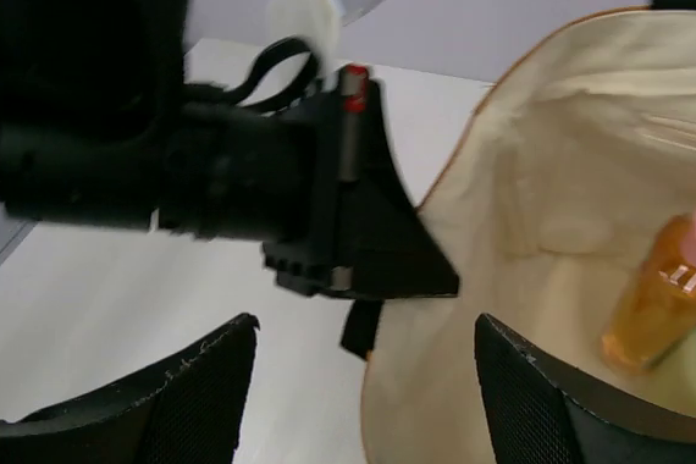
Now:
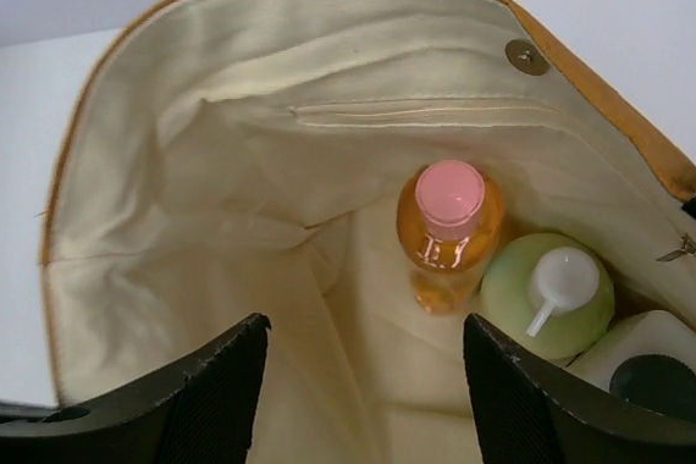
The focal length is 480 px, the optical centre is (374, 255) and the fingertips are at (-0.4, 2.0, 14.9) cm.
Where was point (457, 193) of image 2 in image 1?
out of view
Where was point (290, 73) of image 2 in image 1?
[668, 87]
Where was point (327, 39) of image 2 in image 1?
out of view
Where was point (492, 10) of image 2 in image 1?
out of view
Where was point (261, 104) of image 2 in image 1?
[625, 106]
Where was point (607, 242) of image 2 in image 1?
out of view
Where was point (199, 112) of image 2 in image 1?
[570, 97]
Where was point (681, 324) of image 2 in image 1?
out of view
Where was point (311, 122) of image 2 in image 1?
[648, 134]
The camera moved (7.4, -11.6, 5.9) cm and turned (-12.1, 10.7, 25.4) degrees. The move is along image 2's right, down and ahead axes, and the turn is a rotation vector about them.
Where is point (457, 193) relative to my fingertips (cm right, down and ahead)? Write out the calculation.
Same point in image 1: out of view, so can't triangulate
Depth: about 21.5 cm
Right of the camera = (x - centre x) * depth / focal length = (457 - 374) * 21.5 / 480 = 3.7 cm
Down from the camera = (y - centre y) * depth / focal length = (193 - 255) * 21.5 / 480 = -2.8 cm
Offset = (right, down, depth) - fingertips = (3.7, -2.8, 21.5) - (-0.4, 2.0, 14.9) = (4.1, -4.8, 6.6) cm
Between the fingers? no
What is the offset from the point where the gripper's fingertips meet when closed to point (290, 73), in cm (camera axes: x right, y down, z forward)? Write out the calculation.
Same point in image 1: (668, 87)
Lens distortion: small
With the camera's turn undone = (668, 87) rotated by (12.1, -10.7, -25.4) degrees = (463, -116)
Shift in y = -116 - 73 = -189 px
Pixels from centre = -116 - 255 = -371 px
Depth = (focal length * move down - pixels from centre * move ahead) / shift = (480 * (-11.6) - (-371) * 5.9) / (-189) = (-5568 - (-2188.9)) / (-189) = -3379.1 / (-189) = 17.9 cm
Right of the camera = (x - centre x) * depth / focal length = (290 - 374) * 17.9 / 480 = -3.1 cm
Down from the camera = (y - centre y) * depth / focal length = (73 - 255) * 17.9 / 480 = -6.8 cm
Offset = (right, down, depth) - fingertips = (-3.1, -6.8, 17.9) - (-0.4, 2.0, 14.9) = (-2.7, -8.8, 3.0) cm
Between the fingers? no
